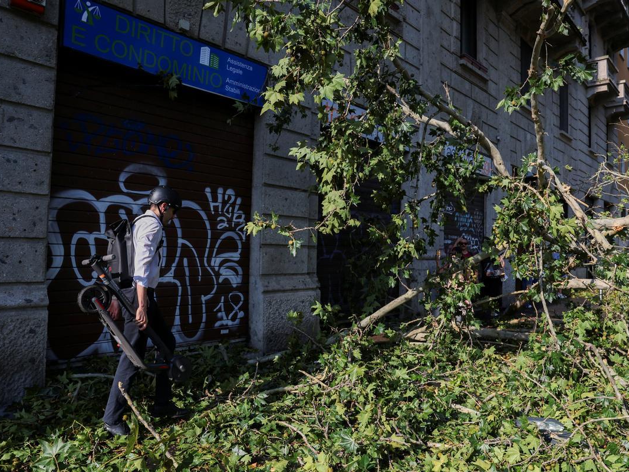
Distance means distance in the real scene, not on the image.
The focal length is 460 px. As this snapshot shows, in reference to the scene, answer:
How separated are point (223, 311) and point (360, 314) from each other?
2.19 metres

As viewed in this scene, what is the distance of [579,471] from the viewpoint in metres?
2.91

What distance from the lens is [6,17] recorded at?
4.10 metres

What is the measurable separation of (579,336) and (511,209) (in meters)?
1.41

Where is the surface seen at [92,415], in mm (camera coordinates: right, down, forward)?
(-1791, 1443, 3773)

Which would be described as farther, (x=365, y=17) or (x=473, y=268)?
(x=473, y=268)

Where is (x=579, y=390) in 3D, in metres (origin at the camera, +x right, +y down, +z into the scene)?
(2.47, 1.44, 4.23)

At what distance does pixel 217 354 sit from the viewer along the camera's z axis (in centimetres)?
540

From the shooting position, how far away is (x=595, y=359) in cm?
441

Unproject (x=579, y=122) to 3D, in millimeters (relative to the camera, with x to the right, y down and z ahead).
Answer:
(9541, -4090, 16327)

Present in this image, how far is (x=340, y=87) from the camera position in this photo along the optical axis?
3.83 m

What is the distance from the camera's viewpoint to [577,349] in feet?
14.2

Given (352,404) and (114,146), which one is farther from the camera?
(114,146)

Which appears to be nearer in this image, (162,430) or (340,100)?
(162,430)

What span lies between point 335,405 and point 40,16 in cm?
436

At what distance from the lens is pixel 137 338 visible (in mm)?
3635

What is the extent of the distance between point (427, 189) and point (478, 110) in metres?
3.03

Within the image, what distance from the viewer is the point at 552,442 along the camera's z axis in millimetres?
3364

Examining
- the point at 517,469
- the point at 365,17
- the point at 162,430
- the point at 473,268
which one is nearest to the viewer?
the point at 517,469

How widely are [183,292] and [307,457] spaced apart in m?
2.98

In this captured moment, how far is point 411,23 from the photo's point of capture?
8.63 metres

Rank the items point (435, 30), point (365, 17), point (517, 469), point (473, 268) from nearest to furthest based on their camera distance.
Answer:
1. point (517, 469)
2. point (365, 17)
3. point (473, 268)
4. point (435, 30)

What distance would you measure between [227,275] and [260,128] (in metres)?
2.01
